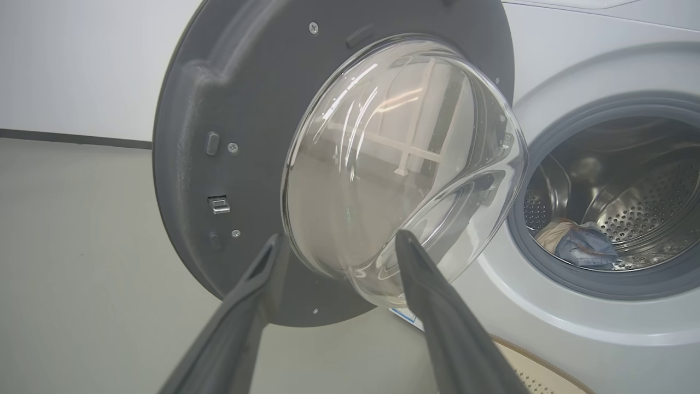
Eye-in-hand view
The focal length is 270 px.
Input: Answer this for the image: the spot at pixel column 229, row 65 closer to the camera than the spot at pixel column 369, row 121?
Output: yes
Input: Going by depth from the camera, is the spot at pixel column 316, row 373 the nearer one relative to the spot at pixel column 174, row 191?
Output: no
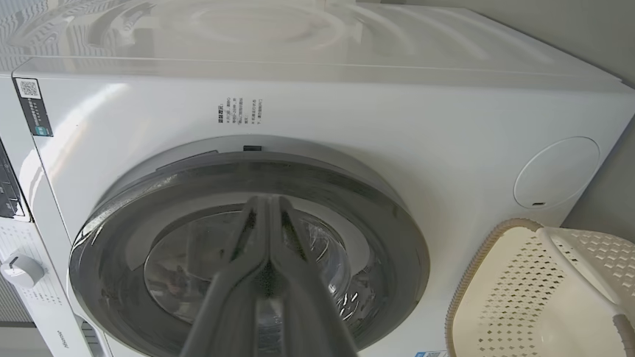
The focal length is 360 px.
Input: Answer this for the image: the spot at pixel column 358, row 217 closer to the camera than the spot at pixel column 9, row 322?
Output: yes
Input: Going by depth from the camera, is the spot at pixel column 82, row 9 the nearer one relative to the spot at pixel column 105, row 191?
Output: no
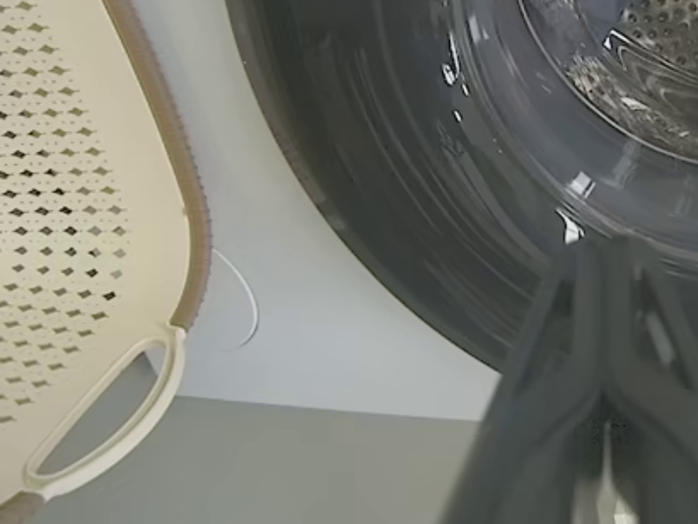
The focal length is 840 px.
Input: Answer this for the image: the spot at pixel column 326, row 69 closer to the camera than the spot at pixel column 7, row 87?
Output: yes
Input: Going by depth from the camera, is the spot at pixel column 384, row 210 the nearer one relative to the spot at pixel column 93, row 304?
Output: yes
